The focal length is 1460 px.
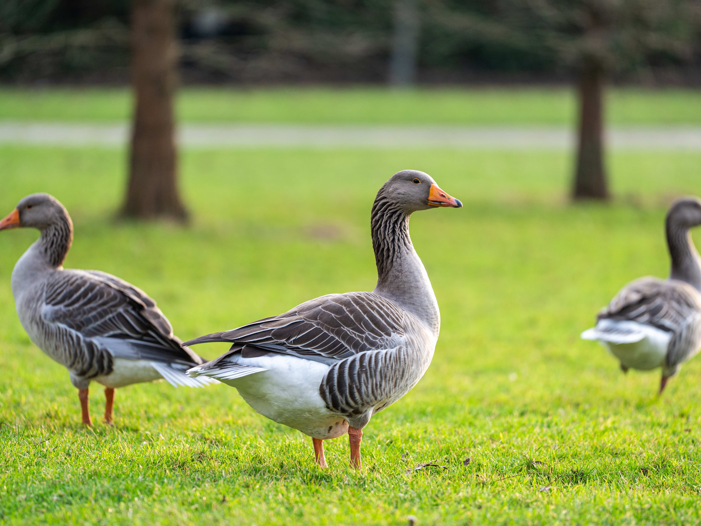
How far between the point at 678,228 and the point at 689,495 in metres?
5.99

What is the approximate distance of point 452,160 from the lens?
40011mm

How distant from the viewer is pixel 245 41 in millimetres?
25968

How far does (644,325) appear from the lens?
11.7 meters

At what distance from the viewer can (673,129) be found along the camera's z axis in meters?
50.2

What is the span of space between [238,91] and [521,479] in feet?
149

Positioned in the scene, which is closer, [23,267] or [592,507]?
[592,507]

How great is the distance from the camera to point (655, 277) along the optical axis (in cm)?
2005

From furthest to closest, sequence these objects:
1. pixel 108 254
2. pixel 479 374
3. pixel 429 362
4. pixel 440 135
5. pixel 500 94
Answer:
pixel 500 94, pixel 440 135, pixel 108 254, pixel 479 374, pixel 429 362

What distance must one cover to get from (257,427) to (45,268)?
200cm

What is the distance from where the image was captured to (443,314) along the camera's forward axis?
18179 mm

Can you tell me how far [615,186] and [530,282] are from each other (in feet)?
43.9

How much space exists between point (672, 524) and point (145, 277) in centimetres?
1357

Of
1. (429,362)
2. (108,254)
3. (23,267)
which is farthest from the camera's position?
(108,254)

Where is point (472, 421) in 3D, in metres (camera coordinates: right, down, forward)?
(0.90, 1.17, 10.80)

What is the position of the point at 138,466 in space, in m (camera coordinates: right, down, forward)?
(-1.21, 1.16, 8.35)

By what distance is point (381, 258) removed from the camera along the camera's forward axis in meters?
9.17

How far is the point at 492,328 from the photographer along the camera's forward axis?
1689 cm

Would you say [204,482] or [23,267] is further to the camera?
[23,267]

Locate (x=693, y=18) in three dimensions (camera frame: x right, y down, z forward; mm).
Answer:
(6210, -4418, 26312)

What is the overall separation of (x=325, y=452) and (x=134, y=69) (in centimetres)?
1499

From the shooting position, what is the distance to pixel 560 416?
36.1 ft

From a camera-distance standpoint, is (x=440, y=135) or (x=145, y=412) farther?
(x=440, y=135)
